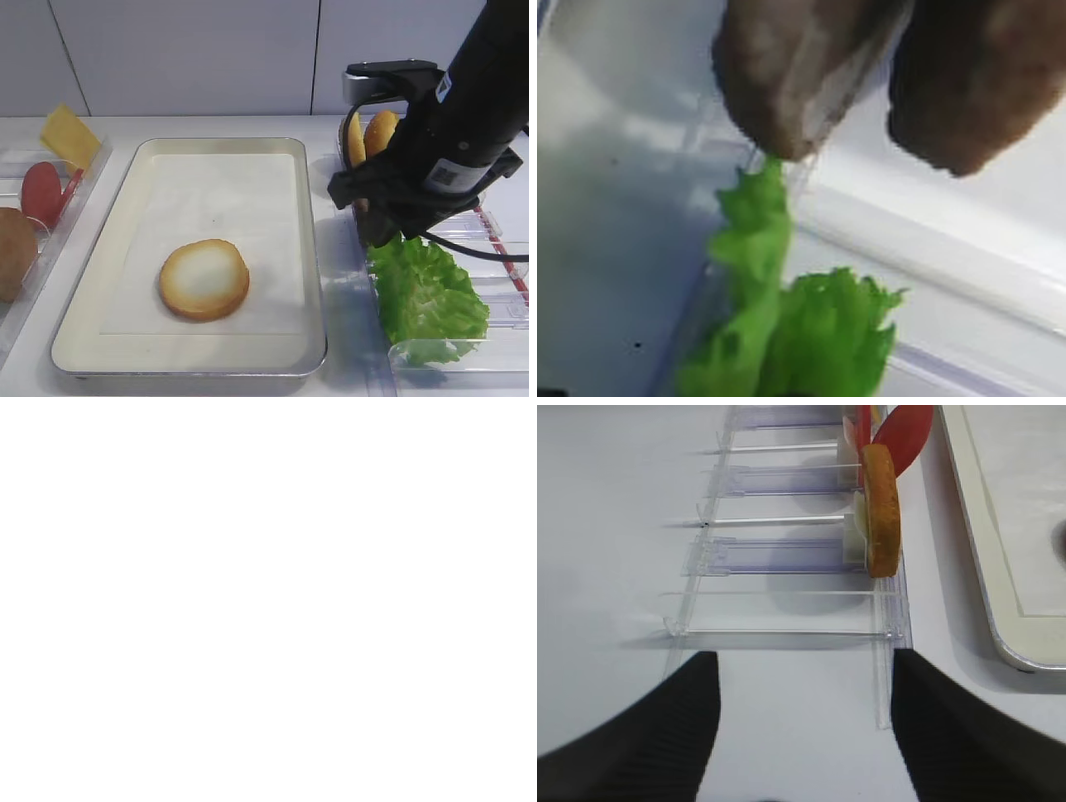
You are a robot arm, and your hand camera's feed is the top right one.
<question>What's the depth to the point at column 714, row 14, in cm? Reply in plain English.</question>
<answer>Roughly 21.6 centimeters.</answer>
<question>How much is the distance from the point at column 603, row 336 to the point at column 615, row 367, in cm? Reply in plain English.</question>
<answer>Just about 0.8 centimeters.</answer>
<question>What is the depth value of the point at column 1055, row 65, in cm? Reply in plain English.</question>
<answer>It's about 12.9 centimeters away.</answer>
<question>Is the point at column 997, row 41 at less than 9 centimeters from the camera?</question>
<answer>no</answer>
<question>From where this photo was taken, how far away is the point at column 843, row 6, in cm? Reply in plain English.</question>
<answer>Roughly 13.6 centimeters from the viewpoint.</answer>
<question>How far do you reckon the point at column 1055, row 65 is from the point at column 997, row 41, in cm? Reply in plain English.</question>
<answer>Straight line: 0.8 centimeters.</answer>
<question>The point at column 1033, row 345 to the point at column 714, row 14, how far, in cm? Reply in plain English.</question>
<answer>10.6 centimeters</answer>
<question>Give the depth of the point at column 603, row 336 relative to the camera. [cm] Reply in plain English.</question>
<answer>It's 22.5 centimeters away.</answer>
